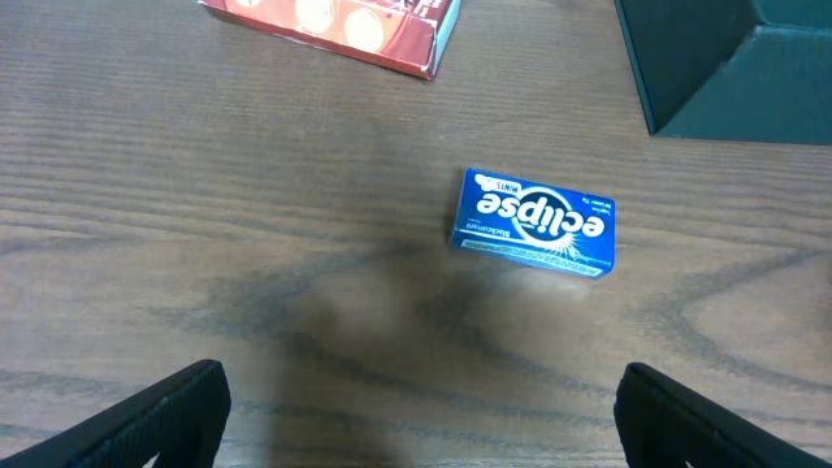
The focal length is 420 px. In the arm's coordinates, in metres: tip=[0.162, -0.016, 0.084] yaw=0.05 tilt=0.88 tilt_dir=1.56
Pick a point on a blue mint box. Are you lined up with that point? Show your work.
Blue mint box: pixel (533, 222)
Where the gripper would land, going straight down: (398, 403)
Offset right in the picture ≈ 0.061 m
Offset up in the picture ≈ 0.079 m
Picture right, in the arm's axes = (cos(yaw), sin(yaw)) = (cos(0.05), sin(0.05)) = (0.999, 0.050)
Picture up, in the arm's axes = (-sin(yaw), cos(yaw)) = (-0.050, 0.999)
Move = offset right * picture right + offset up * picture up = 0.061 * (0.999, 0.050) + 0.079 * (-0.050, 0.999) = (0.057, 0.082) m
New position = tip + move = (0.162, -0.016) + (0.057, 0.082) = (0.219, 0.066) m
Distance to move = sqrt(0.057^2 + 0.082^2) = 0.100 m
Lined up (within 0.02 m)? 0.100 >= 0.02, so no
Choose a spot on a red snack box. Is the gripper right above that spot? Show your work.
Red snack box: pixel (391, 33)
Where the gripper would land, going straight down: (398, 403)
Offset right in the picture ≈ -0.010 m
Offset up in the picture ≈ 0.184 m
Picture right, in the arm's axes = (cos(yaw), sin(yaw)) = (cos(0.05), sin(0.05)) = (0.999, 0.050)
Picture up, in the arm's axes = (-sin(yaw), cos(yaw)) = (-0.050, 0.999)
Move = offset right * picture right + offset up * picture up = -0.010 * (0.999, 0.050) + 0.184 * (-0.050, 0.999) = (-0.019, 0.183) m
New position = tip + move = (0.162, -0.016) + (-0.019, 0.183) = (0.143, 0.167) m
Distance to move = sqrt((-0.019)^2 + 0.183^2) = 0.184 m
Lined up (within 0.02 m)? 0.184 >= 0.02, so no
